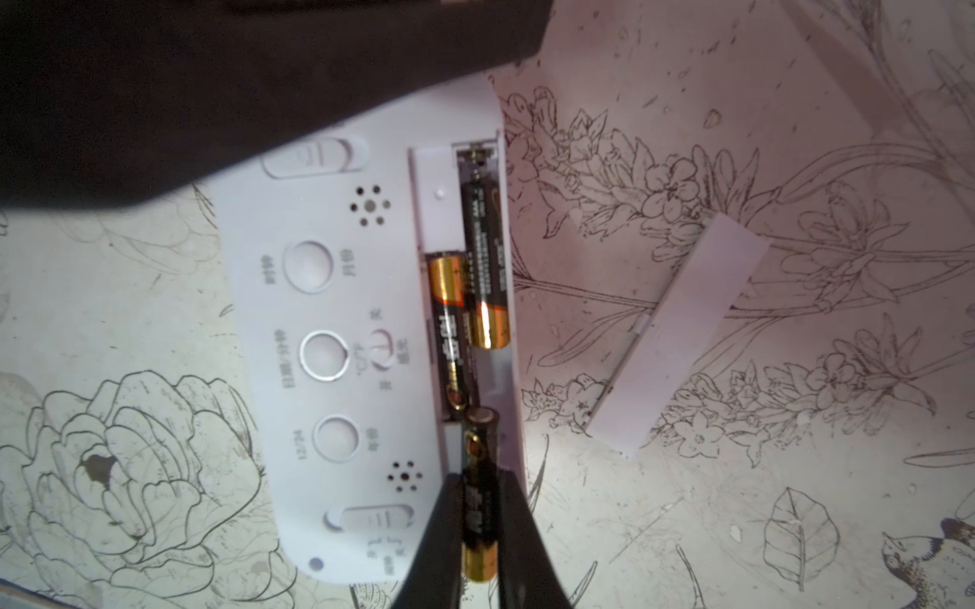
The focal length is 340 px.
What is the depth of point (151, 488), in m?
0.152
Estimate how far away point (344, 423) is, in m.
0.095
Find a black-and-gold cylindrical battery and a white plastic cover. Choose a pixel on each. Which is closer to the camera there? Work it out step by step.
Black-and-gold cylindrical battery: pixel (478, 475), depth ≈ 8.9 cm
White plastic cover: pixel (681, 338), depth ≈ 13.5 cm
Depths: 8.9 < 13.5
Closer: black-and-gold cylindrical battery
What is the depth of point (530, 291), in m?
0.136
